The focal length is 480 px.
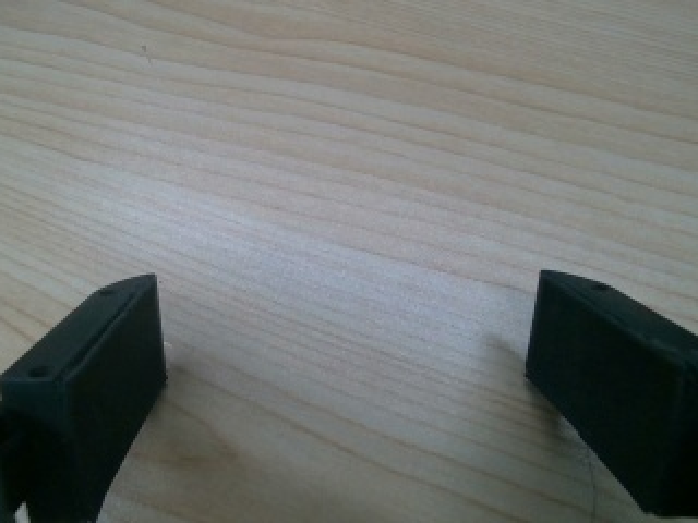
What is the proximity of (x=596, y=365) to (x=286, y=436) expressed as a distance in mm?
57

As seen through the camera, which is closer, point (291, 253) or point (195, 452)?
point (195, 452)

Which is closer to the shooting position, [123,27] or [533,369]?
[533,369]

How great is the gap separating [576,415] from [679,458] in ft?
0.055

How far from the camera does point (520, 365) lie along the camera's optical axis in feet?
0.351

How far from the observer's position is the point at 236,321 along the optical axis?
10.6cm

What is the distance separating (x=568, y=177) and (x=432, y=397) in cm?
7.4

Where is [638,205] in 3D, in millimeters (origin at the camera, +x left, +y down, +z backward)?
(-75, -15, -132)

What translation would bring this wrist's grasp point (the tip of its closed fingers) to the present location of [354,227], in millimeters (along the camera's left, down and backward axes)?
(-3, -15, -9)

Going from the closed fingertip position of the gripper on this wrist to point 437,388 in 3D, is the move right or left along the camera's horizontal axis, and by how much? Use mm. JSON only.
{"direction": "right", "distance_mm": 20}

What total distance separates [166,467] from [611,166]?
0.446 feet

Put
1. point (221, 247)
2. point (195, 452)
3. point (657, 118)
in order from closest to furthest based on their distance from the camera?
1. point (195, 452)
2. point (221, 247)
3. point (657, 118)

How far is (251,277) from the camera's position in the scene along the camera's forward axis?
0.112 meters

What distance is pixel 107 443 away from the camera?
0.205 ft

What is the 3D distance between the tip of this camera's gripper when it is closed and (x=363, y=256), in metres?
0.011

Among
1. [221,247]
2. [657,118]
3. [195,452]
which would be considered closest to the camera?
[195,452]

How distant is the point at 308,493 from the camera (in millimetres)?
90

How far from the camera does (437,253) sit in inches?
4.70

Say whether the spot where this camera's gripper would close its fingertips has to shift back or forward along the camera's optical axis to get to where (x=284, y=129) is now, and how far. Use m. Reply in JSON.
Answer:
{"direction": "forward", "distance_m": 0.024}

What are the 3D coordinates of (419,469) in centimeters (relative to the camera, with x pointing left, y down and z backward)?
(-1.4, 4.1, -9.4)

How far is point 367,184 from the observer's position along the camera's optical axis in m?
0.129

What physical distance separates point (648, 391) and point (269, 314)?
71 mm

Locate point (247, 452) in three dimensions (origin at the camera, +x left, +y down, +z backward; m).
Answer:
(0.020, 0.038, -0.093)

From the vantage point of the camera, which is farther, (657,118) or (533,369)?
(657,118)

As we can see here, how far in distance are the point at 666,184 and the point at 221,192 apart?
12.0 cm

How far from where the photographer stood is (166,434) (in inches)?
3.65

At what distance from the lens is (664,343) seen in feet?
0.213
